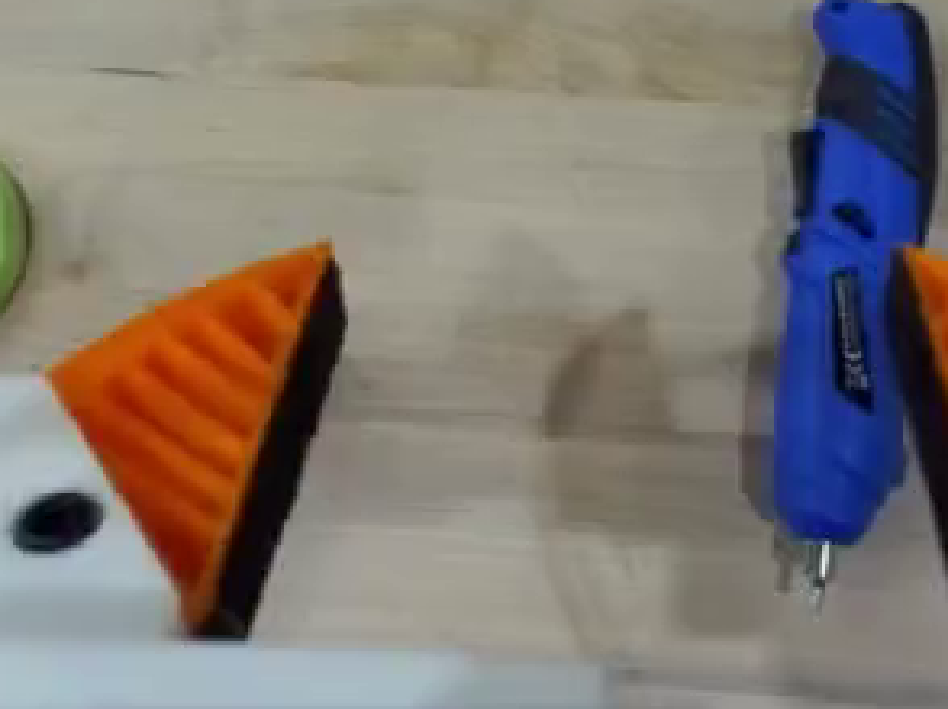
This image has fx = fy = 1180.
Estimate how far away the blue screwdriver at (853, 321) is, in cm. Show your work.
Physical size ~ 20.0 cm
Edge pixels: (839, 547), (873, 4)
Size in pixels = sqrt((873 - 839)**2 + (547 - 4)**2) = 544 px
Distance from the camera = focal length * physical size / size in pixels = 1180 * 20.0 / 544 = 43.4 cm
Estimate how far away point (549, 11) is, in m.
0.49
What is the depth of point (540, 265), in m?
0.47
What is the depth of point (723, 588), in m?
0.45
